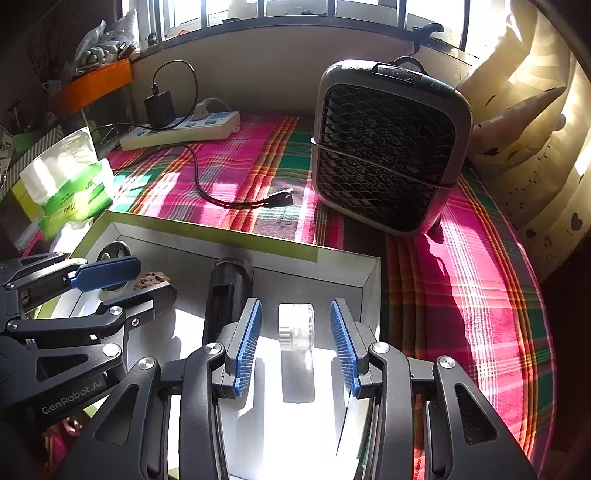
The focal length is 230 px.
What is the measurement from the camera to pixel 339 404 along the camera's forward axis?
105mm

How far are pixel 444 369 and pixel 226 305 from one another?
11.2cm

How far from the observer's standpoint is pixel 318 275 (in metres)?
0.151

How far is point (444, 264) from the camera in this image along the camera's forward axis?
168 millimetres

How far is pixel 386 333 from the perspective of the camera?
5.27 inches

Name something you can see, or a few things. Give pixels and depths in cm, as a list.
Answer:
- heater (388, 148): 13.3 cm

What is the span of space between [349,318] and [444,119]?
12.7cm

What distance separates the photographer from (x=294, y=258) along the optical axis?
0.145 metres

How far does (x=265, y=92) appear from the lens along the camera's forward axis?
39.7 centimetres

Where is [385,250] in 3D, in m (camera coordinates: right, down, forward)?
(0.075, 0.002, 0.176)

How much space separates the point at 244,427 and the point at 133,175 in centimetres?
34.2

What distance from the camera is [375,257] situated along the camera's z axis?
5.01 inches

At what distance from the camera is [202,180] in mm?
242

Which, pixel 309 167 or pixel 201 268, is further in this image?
pixel 309 167

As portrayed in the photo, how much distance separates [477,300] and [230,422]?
0.675 feet

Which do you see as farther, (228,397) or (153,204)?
(153,204)

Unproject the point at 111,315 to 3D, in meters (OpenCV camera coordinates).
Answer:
(-0.085, 0.032, 0.078)

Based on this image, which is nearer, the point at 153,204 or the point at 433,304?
the point at 433,304
